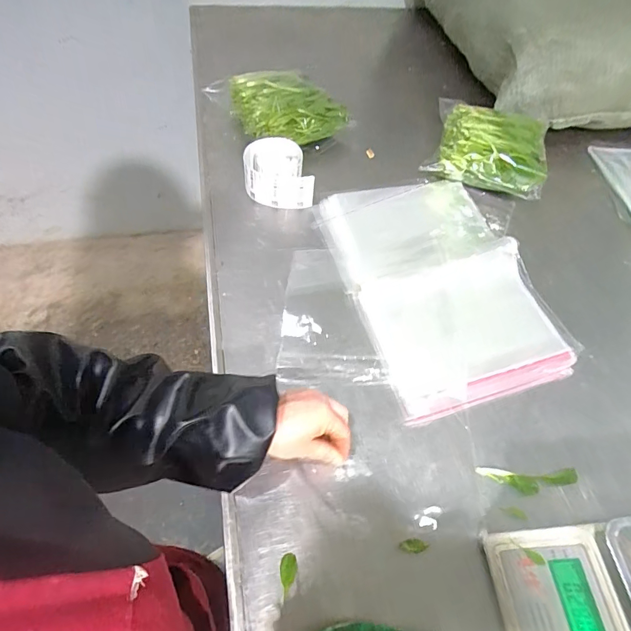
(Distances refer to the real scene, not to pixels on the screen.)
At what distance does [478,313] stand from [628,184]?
1.562ft

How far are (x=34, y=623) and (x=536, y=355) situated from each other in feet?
1.865

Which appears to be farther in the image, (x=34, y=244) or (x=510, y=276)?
(x=34, y=244)

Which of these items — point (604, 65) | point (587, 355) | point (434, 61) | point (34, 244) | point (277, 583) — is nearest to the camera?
point (277, 583)

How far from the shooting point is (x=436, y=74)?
3.271ft

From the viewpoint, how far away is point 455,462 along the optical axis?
18.61 inches

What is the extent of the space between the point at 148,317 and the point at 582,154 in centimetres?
136.0

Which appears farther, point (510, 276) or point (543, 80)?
point (543, 80)

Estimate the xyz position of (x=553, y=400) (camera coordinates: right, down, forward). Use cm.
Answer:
(30.7, 11.0, 52.0)

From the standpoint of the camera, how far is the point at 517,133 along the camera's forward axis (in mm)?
653

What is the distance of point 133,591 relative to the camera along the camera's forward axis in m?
0.203

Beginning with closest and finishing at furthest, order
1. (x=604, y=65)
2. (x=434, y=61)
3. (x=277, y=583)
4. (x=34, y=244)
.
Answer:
(x=277, y=583) < (x=604, y=65) < (x=434, y=61) < (x=34, y=244)

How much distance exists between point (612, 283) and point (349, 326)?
473mm

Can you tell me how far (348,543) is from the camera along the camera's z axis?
1.385 feet

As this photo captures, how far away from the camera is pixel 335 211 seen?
659 mm

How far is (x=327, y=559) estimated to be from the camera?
0.415 m

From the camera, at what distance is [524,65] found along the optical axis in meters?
0.716

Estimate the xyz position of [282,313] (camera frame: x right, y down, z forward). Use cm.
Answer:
(-4.6, -0.3, 55.8)

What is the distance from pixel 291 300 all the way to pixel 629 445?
46.5 cm

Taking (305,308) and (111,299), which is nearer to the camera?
(305,308)

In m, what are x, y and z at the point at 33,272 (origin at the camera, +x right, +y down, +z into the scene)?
(-1.010, -0.153, 1.439)

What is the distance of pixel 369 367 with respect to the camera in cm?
50.5

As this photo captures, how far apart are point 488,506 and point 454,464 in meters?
0.054
